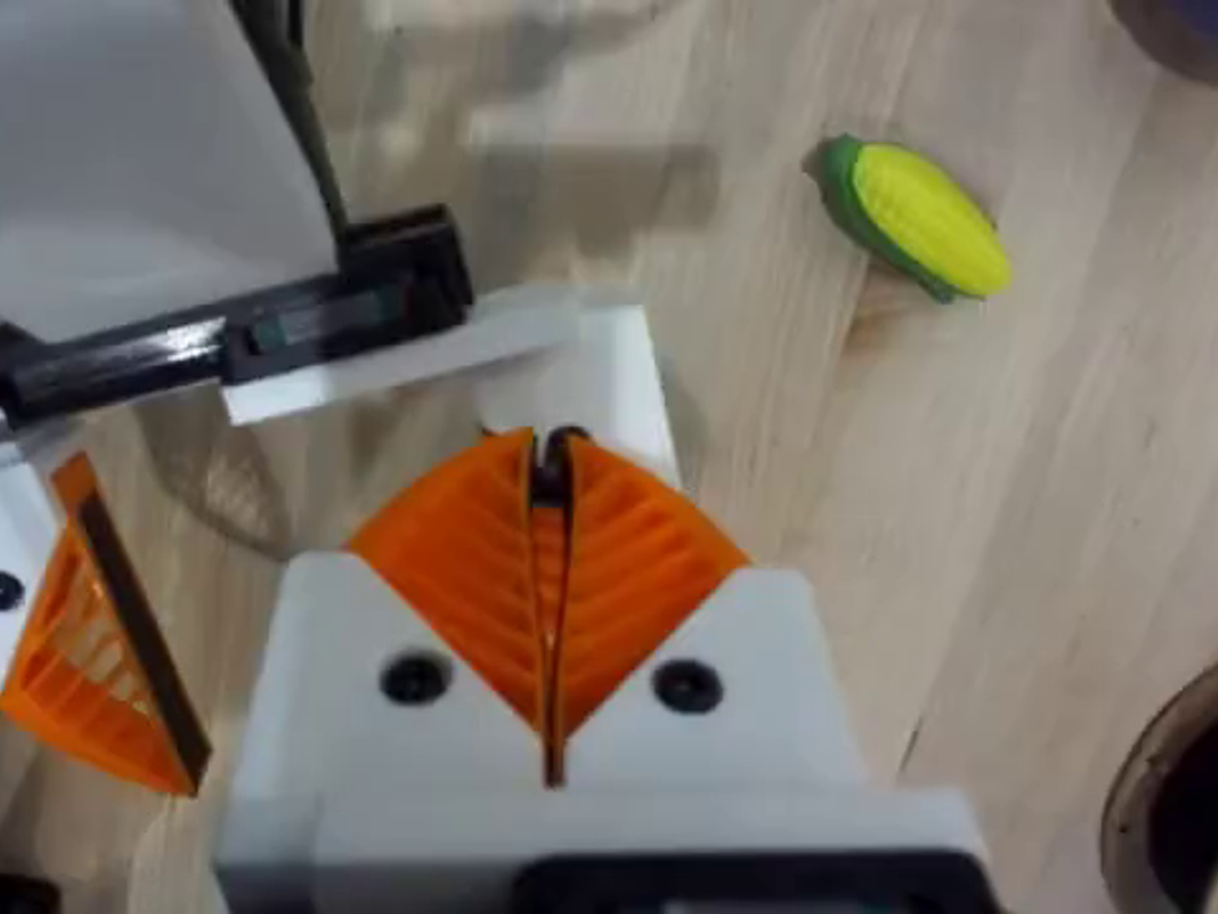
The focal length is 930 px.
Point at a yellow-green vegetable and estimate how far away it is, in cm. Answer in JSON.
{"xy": [899, 204], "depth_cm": 34.1}
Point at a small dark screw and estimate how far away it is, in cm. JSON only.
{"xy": [691, 689], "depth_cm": 13.6}
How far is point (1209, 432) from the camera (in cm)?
40.7
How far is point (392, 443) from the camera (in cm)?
38.3
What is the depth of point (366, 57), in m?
0.343
